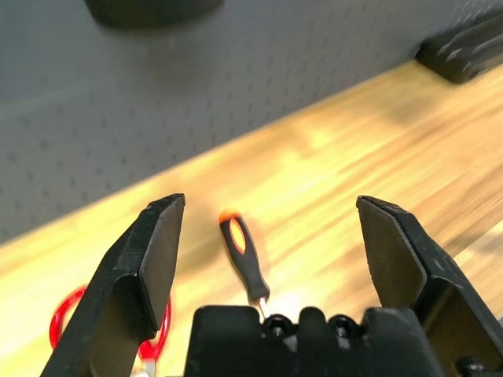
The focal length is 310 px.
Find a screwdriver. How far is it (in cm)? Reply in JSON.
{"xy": [236, 235], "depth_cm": 28.7}
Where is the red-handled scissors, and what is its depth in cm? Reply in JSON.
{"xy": [149, 353], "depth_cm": 23.6}
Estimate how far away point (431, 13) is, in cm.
39.7
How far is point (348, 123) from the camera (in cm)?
38.4
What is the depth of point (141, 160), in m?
0.305
